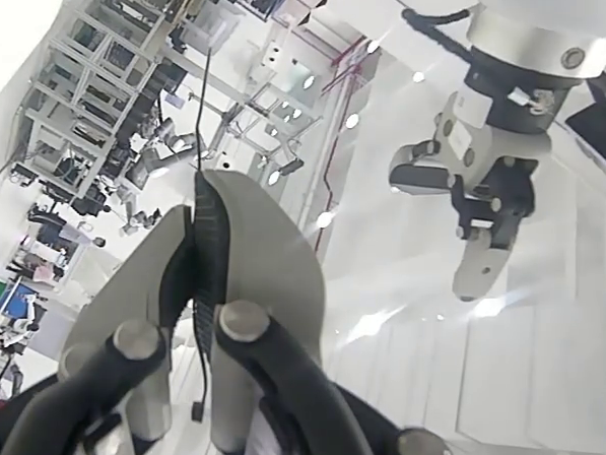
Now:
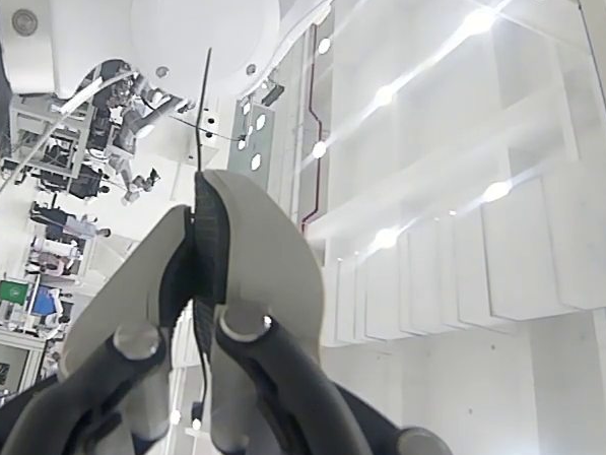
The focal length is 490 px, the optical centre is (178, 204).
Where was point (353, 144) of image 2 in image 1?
[358, 222]
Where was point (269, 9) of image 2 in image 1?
hidden
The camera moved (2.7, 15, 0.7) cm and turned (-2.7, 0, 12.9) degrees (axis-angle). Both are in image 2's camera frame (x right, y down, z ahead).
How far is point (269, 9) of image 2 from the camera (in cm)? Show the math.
Same point in image 1: hidden, so can't triangulate
Estimated depth ≈ 23.0 cm
